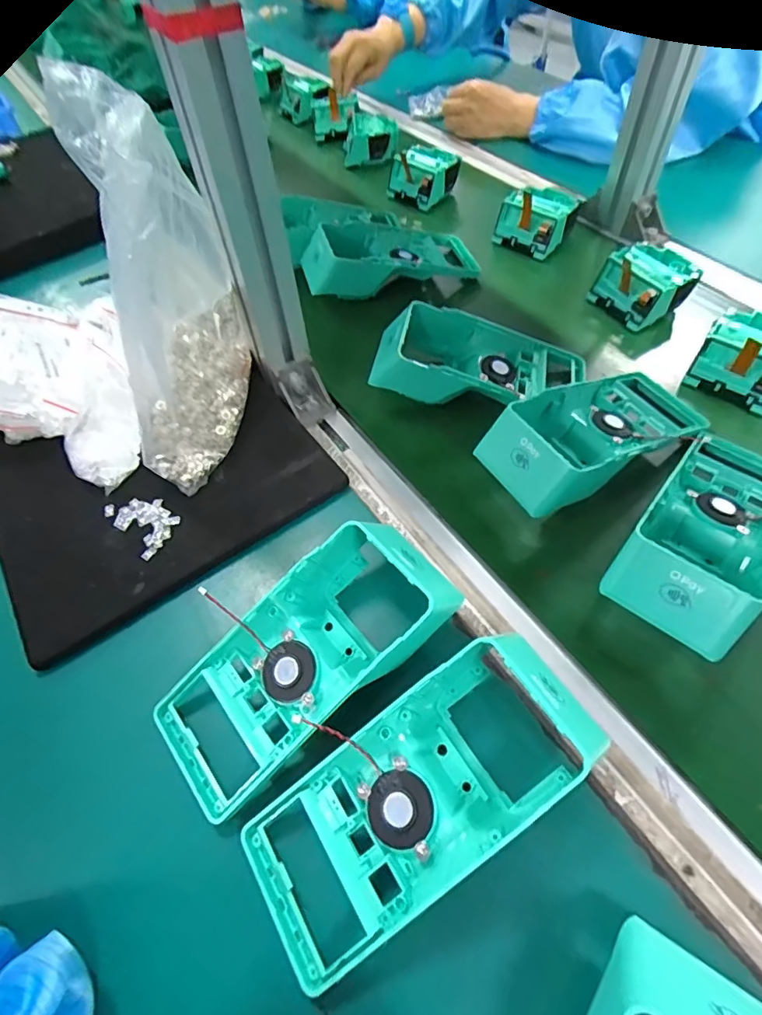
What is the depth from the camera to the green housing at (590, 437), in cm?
40.9
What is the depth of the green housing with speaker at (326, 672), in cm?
31.0
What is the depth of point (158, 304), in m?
0.320
